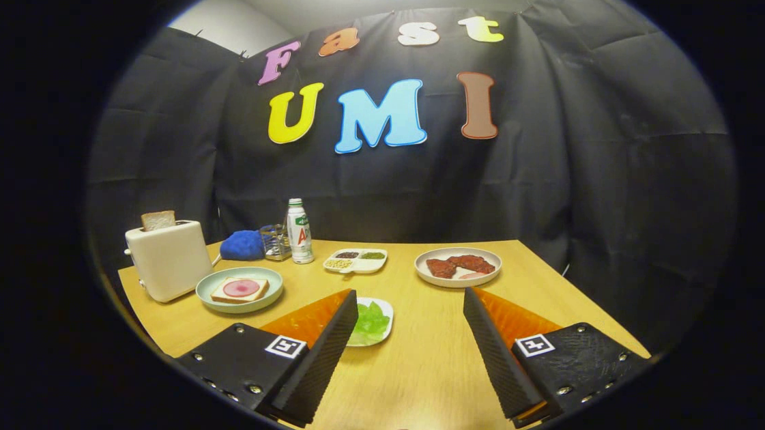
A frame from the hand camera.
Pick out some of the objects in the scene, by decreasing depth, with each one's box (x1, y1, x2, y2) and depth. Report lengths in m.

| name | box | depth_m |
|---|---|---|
| colorful letter | [268, 83, 323, 144] | 0.838 |
| colorful letter | [335, 78, 427, 154] | 0.754 |
| colorful letter | [457, 72, 497, 139] | 0.743 |
| white bottle | [287, 198, 314, 263] | 0.554 |
| white plate | [323, 248, 388, 274] | 0.538 |
| blue cloth | [220, 230, 265, 261] | 0.529 |
| white plate | [414, 247, 502, 288] | 0.513 |
| brown meat piece | [447, 255, 495, 274] | 0.508 |
| brown meat piece | [426, 259, 456, 279] | 0.490 |
| pink ham slice | [223, 279, 260, 297] | 0.322 |
| green lettuce | [348, 302, 390, 345] | 0.279 |

